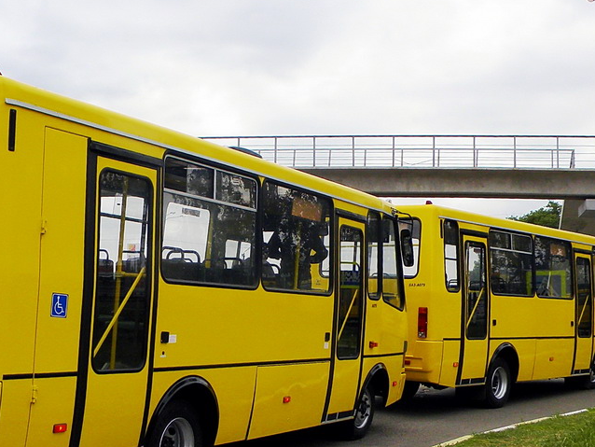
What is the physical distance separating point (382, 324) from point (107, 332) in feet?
17.4

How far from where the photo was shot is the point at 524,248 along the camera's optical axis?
49.8 ft

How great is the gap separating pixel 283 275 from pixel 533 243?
7902mm

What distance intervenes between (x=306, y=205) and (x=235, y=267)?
159 centimetres

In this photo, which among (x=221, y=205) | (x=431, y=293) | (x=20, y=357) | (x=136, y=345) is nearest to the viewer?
(x=20, y=357)

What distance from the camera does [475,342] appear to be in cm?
1366

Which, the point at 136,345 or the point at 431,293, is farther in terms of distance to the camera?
the point at 431,293

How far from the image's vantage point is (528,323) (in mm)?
15135

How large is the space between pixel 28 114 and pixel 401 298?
6868mm

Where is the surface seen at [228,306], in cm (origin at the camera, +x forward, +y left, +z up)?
(782, 61, -73)

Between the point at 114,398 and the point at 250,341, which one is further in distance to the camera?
the point at 250,341

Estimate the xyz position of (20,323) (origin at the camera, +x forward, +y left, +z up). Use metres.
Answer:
(5.54, 1.77, -0.63)

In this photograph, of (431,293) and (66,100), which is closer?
(66,100)

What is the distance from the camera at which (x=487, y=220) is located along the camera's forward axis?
46.4ft

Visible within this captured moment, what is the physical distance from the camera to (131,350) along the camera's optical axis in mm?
6535

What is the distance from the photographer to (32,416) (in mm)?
5624

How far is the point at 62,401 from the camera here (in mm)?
5868

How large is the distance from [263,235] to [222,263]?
0.79m

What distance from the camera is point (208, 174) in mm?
7654

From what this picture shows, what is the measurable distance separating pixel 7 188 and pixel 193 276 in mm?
2162

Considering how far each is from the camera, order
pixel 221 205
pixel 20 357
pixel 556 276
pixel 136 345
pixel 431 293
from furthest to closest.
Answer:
pixel 556 276 → pixel 431 293 → pixel 221 205 → pixel 136 345 → pixel 20 357

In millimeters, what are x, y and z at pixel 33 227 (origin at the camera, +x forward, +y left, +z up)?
(5687, 1721, -24)

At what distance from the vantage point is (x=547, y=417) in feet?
42.1
